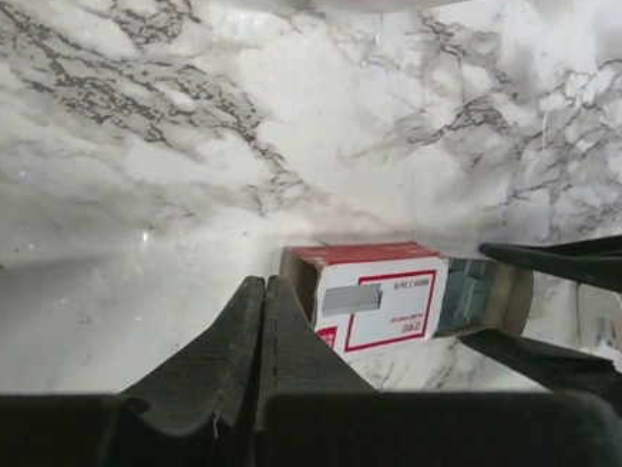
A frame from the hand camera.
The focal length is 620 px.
When point (464,114) and point (565,439) are compared by distance to the camera, the closer is point (565,439).
Along the camera's viewing axis, point (33,221) is 14.3 cm out.
Measured from the camera, point (234,70) is 17.0 cm away.
